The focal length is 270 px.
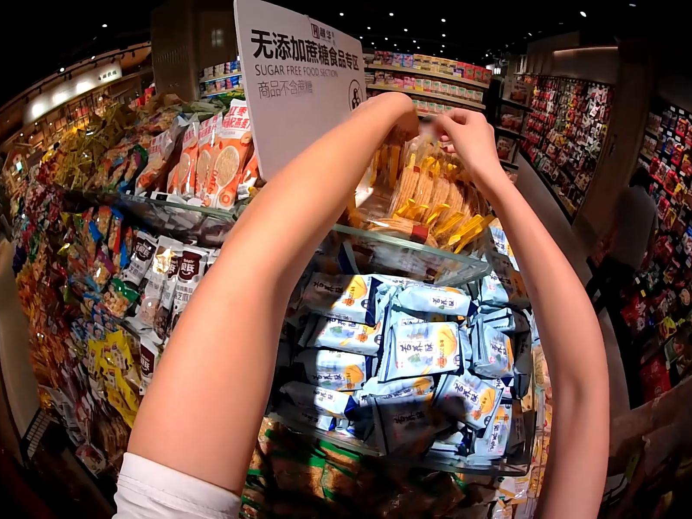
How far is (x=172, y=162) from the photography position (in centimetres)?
37.9

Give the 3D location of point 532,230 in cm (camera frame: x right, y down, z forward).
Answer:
(16.8, -2.7, 19.6)

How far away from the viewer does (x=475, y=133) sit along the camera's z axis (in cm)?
23.8

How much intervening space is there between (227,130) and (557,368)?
45.0 cm

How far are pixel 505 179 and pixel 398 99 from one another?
0.452ft

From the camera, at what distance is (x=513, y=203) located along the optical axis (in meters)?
0.21

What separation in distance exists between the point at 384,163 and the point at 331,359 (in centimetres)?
28.4

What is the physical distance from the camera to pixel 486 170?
226 mm

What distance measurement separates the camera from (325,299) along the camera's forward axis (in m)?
0.25

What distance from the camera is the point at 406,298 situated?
9.63 inches

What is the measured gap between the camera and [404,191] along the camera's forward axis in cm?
28.2

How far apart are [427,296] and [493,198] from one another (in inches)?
4.63

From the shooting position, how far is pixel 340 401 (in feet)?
0.79

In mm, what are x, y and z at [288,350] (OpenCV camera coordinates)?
(-64, 103, 283)

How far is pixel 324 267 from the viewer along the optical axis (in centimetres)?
29.8

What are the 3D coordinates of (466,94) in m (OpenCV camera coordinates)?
(1.125, -1.544, 1.944)

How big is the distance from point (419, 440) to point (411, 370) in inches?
3.48

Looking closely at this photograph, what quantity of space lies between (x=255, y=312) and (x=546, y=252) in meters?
0.23
